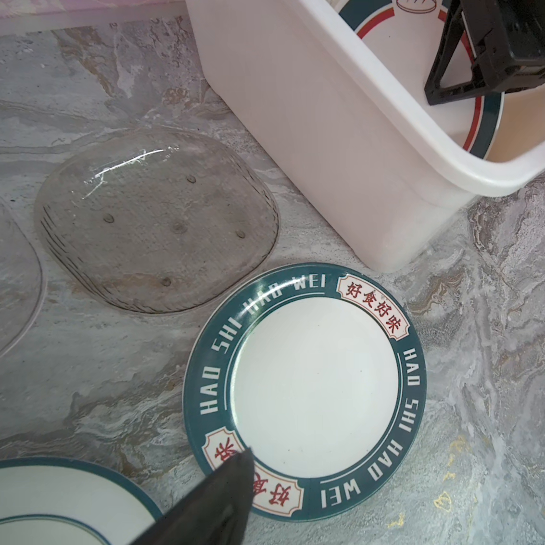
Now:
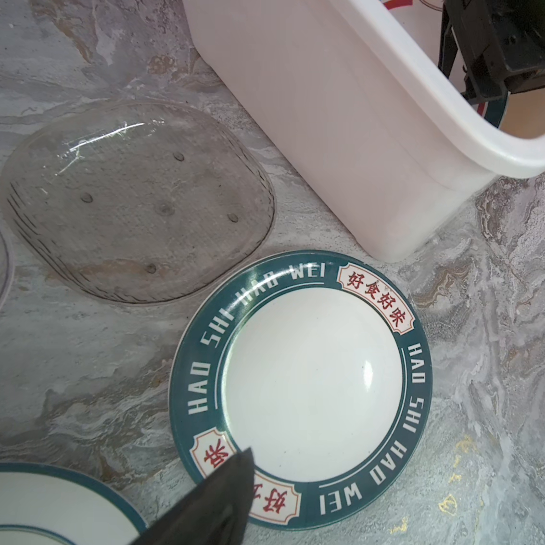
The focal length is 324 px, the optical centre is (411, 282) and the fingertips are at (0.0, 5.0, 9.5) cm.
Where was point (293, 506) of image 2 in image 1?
[296, 500]
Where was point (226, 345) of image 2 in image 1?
[234, 351]
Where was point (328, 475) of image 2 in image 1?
[328, 471]
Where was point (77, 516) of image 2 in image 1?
[101, 507]
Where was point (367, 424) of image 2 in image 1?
[365, 424]
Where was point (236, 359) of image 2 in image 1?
[244, 364]
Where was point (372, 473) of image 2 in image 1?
[370, 469]
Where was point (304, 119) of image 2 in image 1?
[305, 144]
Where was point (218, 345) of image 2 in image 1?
[227, 351]
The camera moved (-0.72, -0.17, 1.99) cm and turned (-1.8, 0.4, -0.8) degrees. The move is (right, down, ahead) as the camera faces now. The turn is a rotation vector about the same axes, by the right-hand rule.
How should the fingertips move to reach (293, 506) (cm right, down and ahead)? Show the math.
Same point in image 1: (296, 500)
Lens distortion: small
With the camera's turn undone = (296, 500) rotated by (1.8, -0.4, 0.8) degrees = (293, 484)
Parallax in y = 484 - 506 = -22 px
Pixels from centre = 484 - 282 = 202 px
Depth = (focal length * move down - pixels from centre * move ahead) / parallax = (324 * (-0.17) - 202 * 1.99) / (-22) = (-55.08 - 401.98) / (-22) = -457.06 / (-22) = 20.8 cm
Right of the camera ≈ -7.6 cm
Down from the camera ≈ 13.5 cm
From the fingertips = (right, down, depth) - fingertips = (-7.6, 13.5, 20.8) - (0.0, 5.0, 9.5) = (-7.6, 8.5, 11.3) cm
If I closed now, would that point be between the fingertips? no
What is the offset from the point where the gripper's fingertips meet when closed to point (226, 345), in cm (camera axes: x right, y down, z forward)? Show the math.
Same point in image 1: (234, 351)
Lens distortion: small
With the camera's turn undone = (234, 351) rotated by (1.8, -0.4, 0.8) degrees = (231, 338)
Parallax in y = 338 - 345 = -7 px, too small to triangulate
Depth ≈ 22.8 cm
Right of the camera ≈ -13.0 cm
Down from the camera ≈ 4.1 cm
From the fingertips = (right, down, depth) - fingertips = (-13.0, 4.1, 22.8) - (0.0, 5.0, 9.5) = (-13.0, -0.9, 13.3) cm
If I closed now, would that point be between the fingertips? no
